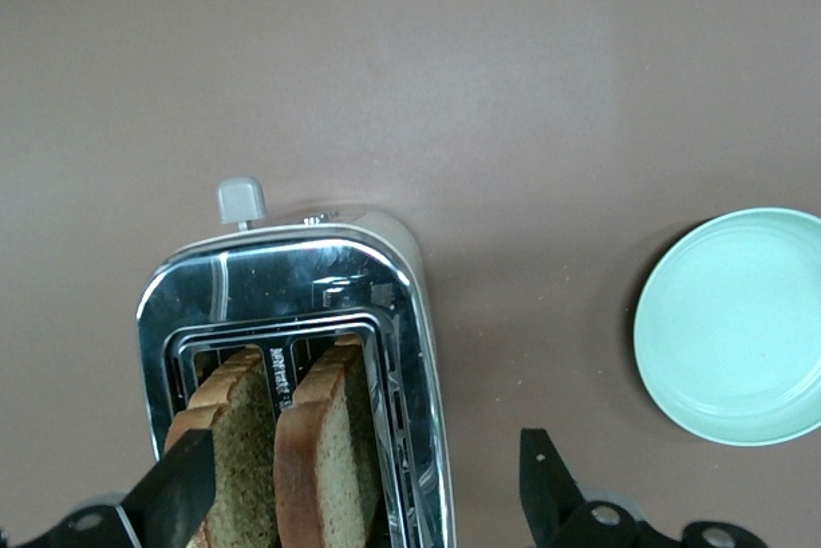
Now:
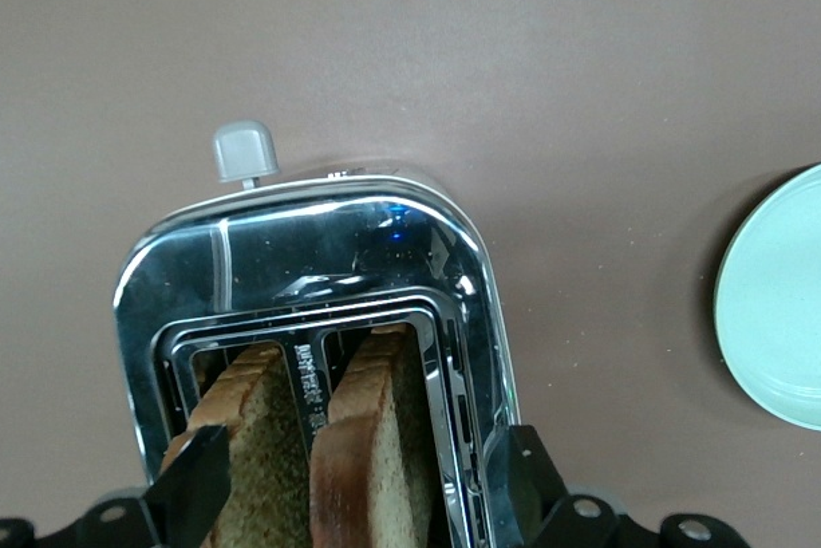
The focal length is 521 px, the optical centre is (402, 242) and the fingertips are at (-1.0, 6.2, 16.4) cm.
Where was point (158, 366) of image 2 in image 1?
[168, 362]
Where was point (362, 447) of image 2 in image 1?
[313, 422]
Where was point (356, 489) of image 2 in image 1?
[307, 451]
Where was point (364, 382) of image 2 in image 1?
[322, 378]
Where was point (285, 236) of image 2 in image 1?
[266, 267]
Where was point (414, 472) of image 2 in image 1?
[363, 456]
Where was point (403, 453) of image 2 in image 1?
[353, 438]
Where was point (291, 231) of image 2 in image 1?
[271, 263]
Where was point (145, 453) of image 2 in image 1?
[153, 430]
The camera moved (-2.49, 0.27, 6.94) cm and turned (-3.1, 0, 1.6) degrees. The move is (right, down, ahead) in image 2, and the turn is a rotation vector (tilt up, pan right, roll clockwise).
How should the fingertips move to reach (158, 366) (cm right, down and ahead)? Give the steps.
Match in image 1: (168, 362)
Lens distortion: small
Corrected for the turn = (168, 362) rotated by (3.1, 0, -1.6) degrees = (174, 339)
Disparity in y = 339 − 366 = -27 px
Pixels from centre = 339 − 242 = 97 px
Depth = (focal length × move down − pixels from centre × move ahead) / disparity = (521 × 0.27 − 97 × 6.94) / (-27) = (140.67 − 673.18) / (-27) = -532.51 / (-27) = 19.7 cm
Right of the camera = (x − centre x) × depth / focal length = (158 − 402) × 19.7 / 521 = -9.2 cm
Down from the camera = (y − centre y) × depth / focal length = (366 − 242) × 19.7 / 521 = 4.7 cm
From the fingertips = (right, down, depth) − fingertips = (-9.2, 4.7, 19.7) − (-1.0, 6.2, 16.4) = (-8.2, -1.5, 3.3) cm
Between the fingers? no
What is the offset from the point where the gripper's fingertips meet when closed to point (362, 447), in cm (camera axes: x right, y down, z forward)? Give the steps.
Match in image 1: (313, 422)
Lens distortion: small
Corrected for the turn = (313, 422) rotated by (3.1, 0, -1.6) degrees = (319, 393)
Disparity in y = 393 − 447 = -54 px
Pixels from centre = 393 − 242 = 151 px
Depth = (focal length × move down − pixels from centre × move ahead) / disparity = (521 × 0.27 − 151 × 6.94) / (-54) = (140.67 − 1047.94) / (-54) = -907.27 / (-54) = 16.8 cm
Right of the camera = (x − centre x) × depth / focal length = (362 − 402) × 16.8 / 521 = -1.3 cm
Down from the camera = (y − centre y) × depth / focal length = (447 − 242) × 16.8 / 521 = 6.6 cm
From the fingertips = (right, down, depth) − fingertips = (-1.3, 6.6, 16.8) − (-1.0, 6.2, 16.4) = (-0.3, 0.4, 0.4) cm
Between the fingers? yes
